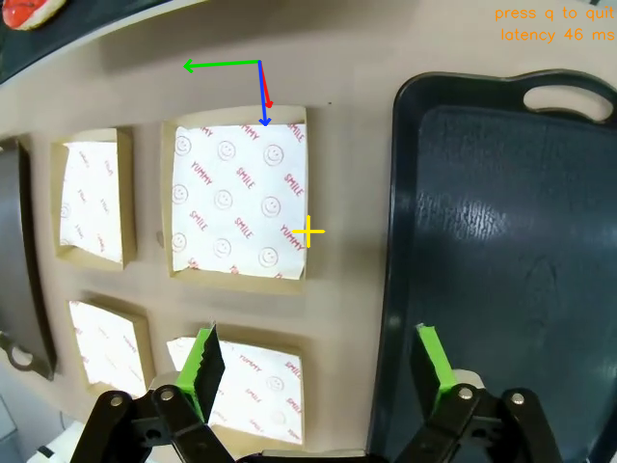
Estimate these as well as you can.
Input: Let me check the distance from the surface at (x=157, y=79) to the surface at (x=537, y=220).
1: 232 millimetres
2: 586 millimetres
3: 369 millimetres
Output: 3
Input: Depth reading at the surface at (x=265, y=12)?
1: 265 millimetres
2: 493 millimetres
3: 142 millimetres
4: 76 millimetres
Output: 1
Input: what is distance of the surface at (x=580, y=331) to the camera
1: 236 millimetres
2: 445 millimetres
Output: 1
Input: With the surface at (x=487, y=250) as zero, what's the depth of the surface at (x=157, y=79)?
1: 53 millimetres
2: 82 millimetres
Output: 1
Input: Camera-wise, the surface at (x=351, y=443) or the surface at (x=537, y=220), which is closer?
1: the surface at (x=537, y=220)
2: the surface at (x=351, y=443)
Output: 1
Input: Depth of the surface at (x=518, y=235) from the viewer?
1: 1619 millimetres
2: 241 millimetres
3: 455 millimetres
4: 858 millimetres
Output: 2
